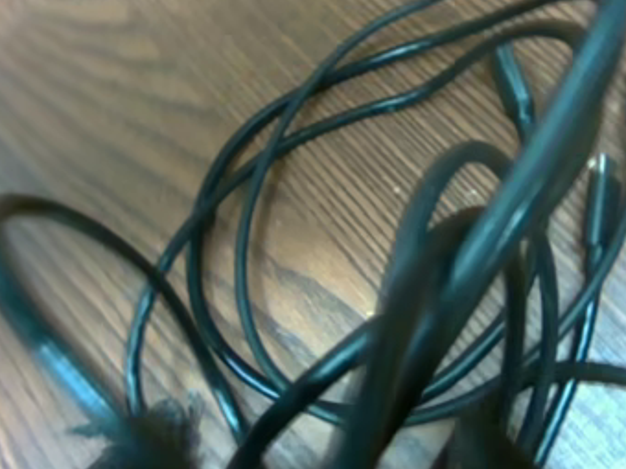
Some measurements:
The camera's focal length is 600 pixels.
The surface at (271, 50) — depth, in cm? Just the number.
23.1
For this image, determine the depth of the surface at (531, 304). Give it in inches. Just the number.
6.7
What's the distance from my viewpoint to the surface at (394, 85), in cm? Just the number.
21.2
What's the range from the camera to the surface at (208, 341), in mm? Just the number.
193
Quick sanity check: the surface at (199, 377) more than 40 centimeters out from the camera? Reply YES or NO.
NO.
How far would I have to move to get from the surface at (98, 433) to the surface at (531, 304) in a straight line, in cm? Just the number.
13.8
